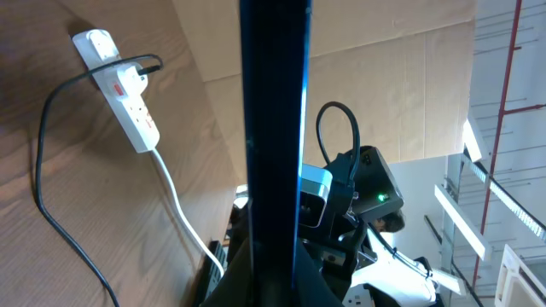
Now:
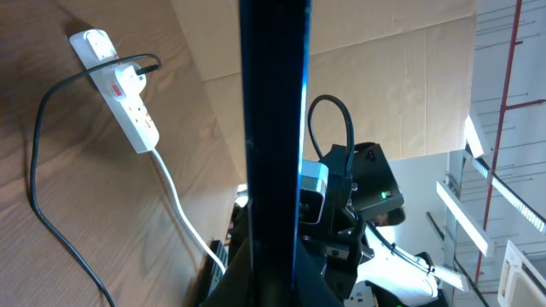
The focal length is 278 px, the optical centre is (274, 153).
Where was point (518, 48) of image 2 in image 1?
[516, 53]
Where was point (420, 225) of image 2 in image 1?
[418, 229]
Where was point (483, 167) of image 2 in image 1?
[481, 171]
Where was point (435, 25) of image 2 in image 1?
[434, 29]
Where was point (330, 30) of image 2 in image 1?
[331, 33]
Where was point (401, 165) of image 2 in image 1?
[399, 168]
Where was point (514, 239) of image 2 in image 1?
[512, 243]
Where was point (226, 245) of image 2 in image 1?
[225, 245]
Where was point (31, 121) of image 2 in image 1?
[33, 119]
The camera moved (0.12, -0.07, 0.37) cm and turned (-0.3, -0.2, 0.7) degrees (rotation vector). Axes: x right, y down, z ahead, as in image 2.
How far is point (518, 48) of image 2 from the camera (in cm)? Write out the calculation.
Match in image 1: (516, 53)
Lens distortion: small
Without the rotation = (516, 53) rotated by (0.3, 0.2, -0.7) degrees = (517, 48)
Disparity in x = 517 − 518 = -1 px, too small to triangulate
Depth by eye ≈ 297.6 cm
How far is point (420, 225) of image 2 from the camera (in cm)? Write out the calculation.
Match in image 1: (418, 229)
Lens distortion: small
Without the rotation = (418, 229) rotated by (0.3, 0.2, -0.7) degrees = (420, 226)
Disparity in y = 226 − 225 = 1 px, too small to triangulate
Depth by eye ≈ 473.8 cm
